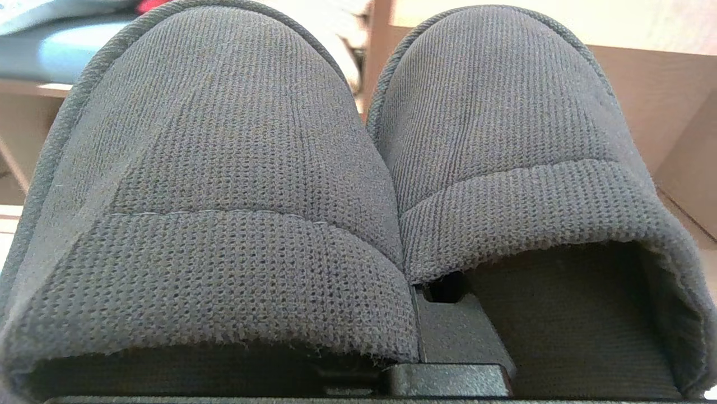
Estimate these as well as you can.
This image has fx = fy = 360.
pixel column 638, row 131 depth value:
51.8 in
